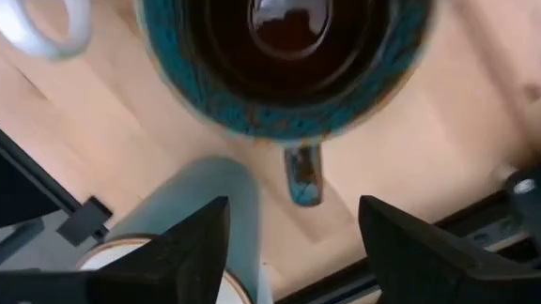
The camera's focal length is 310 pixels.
the dark brown mug near x=285, y=53 forward distance from tips along the tool axis (meters)	0.119
wrist frame vert delta from the gripper's centerline to the dark brown mug near x=285, y=53 (meters)	up: 0.047
